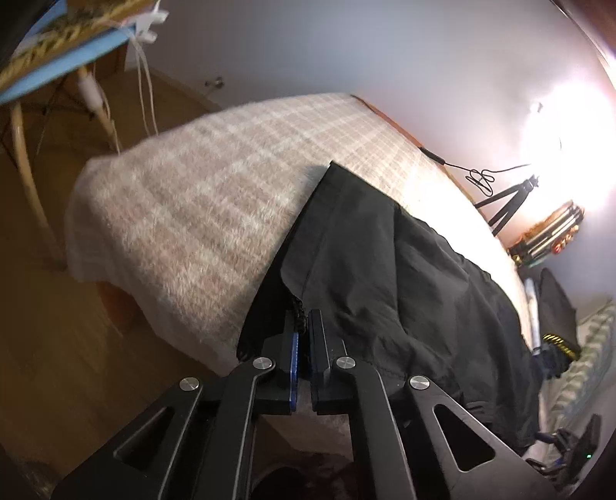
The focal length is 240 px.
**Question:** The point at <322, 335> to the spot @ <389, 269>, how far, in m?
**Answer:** about 0.112 metres

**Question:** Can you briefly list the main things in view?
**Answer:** Black fabric, checked cover, gripper, bright light, small black tripod, cables, wooden floor

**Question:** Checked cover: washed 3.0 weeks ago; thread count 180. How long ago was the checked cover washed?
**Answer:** 3.0 weeks ago

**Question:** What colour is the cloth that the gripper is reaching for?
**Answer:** The cloth is black.

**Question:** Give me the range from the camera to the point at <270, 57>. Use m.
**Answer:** about 0.532 metres

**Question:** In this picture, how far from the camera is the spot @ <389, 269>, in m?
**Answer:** about 0.186 metres

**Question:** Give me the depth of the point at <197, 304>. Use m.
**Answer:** about 0.119 metres

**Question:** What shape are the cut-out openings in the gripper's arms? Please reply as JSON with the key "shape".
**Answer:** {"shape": "triangular"}

